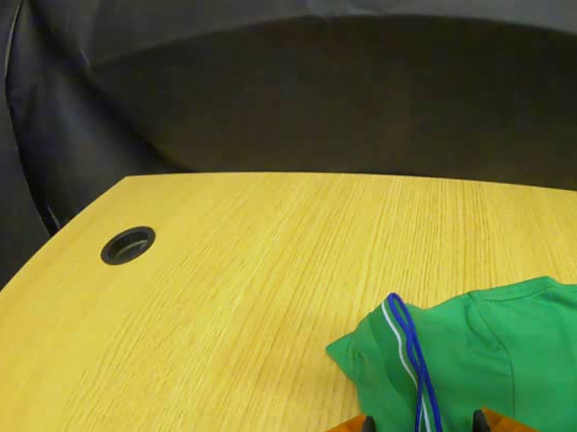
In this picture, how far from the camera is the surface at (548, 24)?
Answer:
Roughly 141 mm
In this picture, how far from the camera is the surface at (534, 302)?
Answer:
Roughly 152 mm
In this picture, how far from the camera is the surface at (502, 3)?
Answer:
Roughly 149 mm
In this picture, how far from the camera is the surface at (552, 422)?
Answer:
Roughly 93 mm
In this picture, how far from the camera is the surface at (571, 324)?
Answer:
Roughly 131 mm
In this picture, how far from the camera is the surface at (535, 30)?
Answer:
Roughly 149 mm
